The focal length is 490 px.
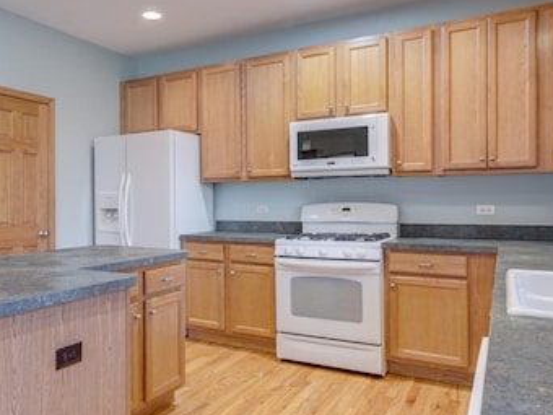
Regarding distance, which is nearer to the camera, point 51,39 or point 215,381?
point 215,381

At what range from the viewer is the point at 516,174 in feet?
12.2

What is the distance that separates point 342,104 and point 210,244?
1.53m

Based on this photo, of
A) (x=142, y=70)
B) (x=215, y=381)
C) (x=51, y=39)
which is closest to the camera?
(x=215, y=381)

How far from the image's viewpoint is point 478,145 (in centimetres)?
354

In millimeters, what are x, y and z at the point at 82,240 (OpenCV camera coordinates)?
(-1782, 296, 4257)

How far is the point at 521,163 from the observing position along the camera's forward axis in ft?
11.3

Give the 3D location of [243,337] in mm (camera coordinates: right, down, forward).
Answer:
(-287, 1046, 3951)

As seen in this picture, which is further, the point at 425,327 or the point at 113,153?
the point at 113,153

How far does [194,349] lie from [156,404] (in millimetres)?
1218

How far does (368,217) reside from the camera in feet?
13.1

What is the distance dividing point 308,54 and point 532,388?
348cm

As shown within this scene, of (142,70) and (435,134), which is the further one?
(142,70)

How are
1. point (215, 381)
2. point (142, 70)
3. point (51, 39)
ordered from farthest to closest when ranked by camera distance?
point (142, 70)
point (51, 39)
point (215, 381)

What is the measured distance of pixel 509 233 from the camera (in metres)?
3.74

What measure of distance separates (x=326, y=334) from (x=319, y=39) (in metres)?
2.41

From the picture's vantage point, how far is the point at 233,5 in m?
3.75

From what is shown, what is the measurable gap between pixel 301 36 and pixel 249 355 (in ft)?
8.88

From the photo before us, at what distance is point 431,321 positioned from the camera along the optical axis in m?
3.38

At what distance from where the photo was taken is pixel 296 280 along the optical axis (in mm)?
3647

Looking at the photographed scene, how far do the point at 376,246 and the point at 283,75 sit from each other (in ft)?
5.28

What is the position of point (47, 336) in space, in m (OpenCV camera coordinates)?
(-0.75, 0.42, 1.51)

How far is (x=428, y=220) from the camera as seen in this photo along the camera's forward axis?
3.96 meters
